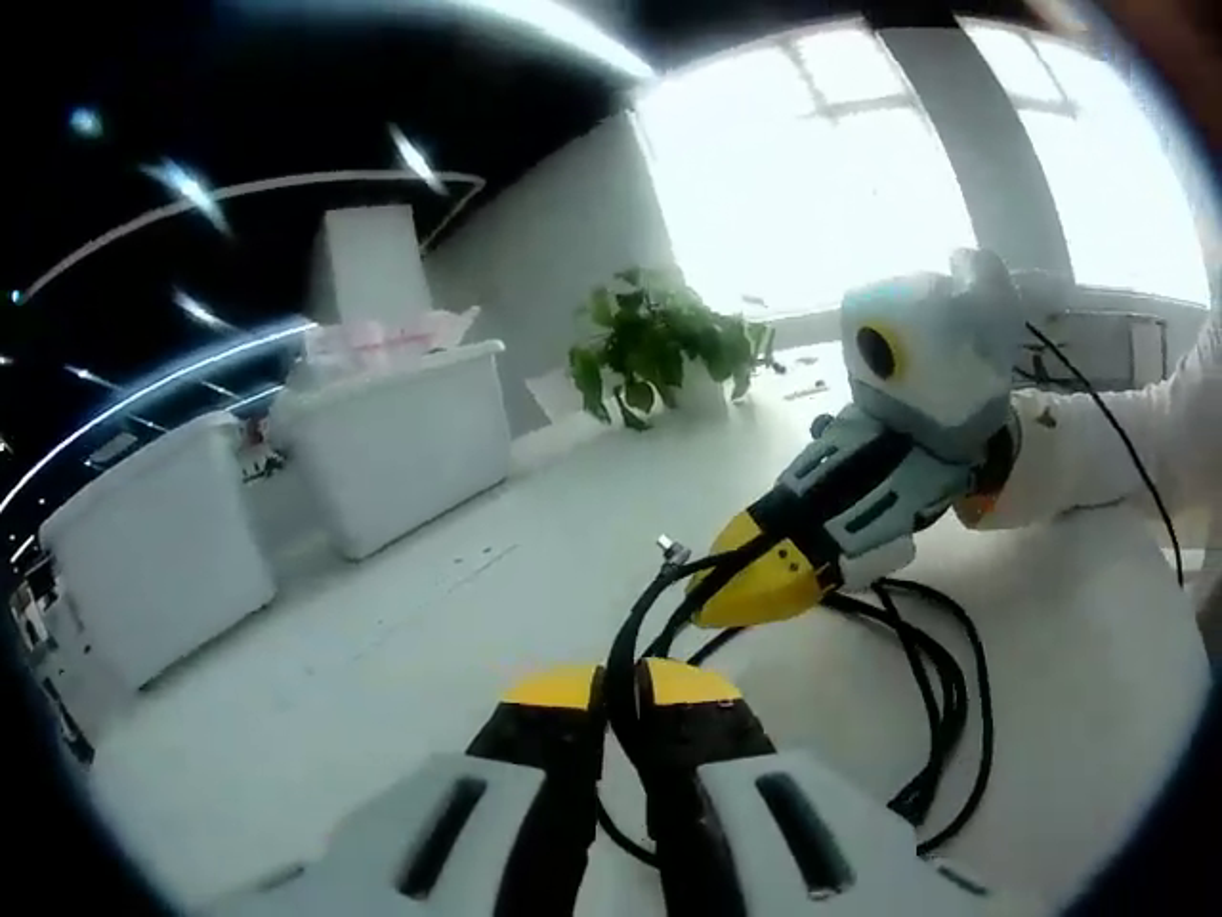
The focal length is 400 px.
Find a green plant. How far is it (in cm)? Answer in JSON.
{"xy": [655, 323], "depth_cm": 71.3}
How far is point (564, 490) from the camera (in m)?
0.552
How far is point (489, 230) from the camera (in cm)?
289.9
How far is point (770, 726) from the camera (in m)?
0.138
